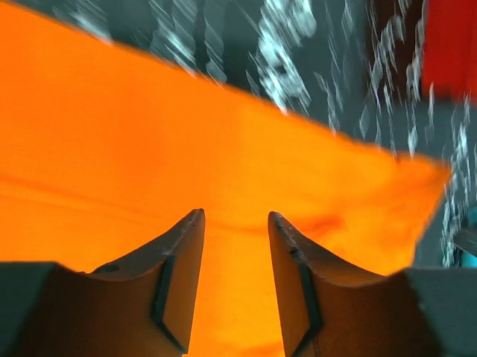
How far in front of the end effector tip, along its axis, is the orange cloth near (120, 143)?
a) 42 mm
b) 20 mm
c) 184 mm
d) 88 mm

d

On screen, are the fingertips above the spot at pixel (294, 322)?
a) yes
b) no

a

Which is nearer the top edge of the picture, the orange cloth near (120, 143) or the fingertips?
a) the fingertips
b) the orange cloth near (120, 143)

b

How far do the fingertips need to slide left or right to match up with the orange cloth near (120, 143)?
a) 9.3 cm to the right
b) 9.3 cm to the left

b

